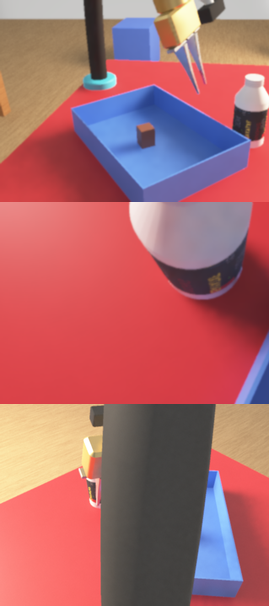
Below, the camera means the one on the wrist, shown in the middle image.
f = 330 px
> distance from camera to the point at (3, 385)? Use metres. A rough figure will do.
It's about 0.25 m away.
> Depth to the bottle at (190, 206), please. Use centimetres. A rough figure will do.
Around 12 cm.
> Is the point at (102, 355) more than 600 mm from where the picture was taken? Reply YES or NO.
NO.
